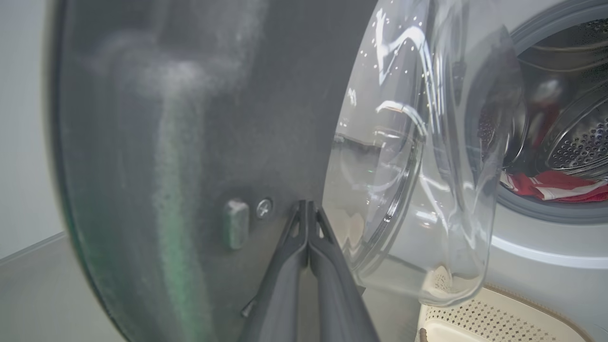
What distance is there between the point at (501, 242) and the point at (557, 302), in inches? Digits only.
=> 5
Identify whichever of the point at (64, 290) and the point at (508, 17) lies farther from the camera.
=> point at (64, 290)
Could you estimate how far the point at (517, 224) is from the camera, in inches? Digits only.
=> 15
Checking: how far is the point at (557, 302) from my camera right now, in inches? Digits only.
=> 15
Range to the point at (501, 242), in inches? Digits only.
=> 16
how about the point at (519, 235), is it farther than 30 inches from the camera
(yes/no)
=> No.
